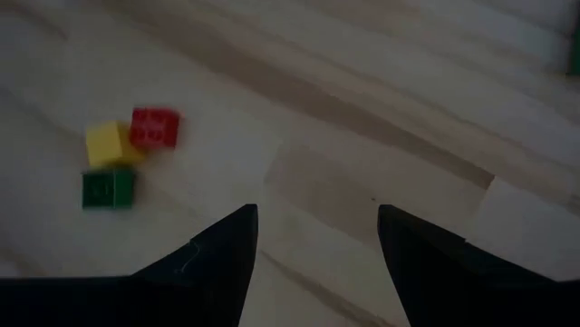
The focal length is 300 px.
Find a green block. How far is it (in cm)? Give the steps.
Location: (107, 183)
Edges: (108, 169), (108, 207)
Span in the image = 207 − 169 = 38 px
Actual span ≈ 3.1 cm
Distance = focal length × actual span / span in the image = 300 × 3.1 / 38 = 24.5 cm
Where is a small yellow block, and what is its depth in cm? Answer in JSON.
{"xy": [111, 150], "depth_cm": 23.5}
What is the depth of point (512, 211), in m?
0.211
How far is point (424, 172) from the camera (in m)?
0.224
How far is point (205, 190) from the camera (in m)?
0.252
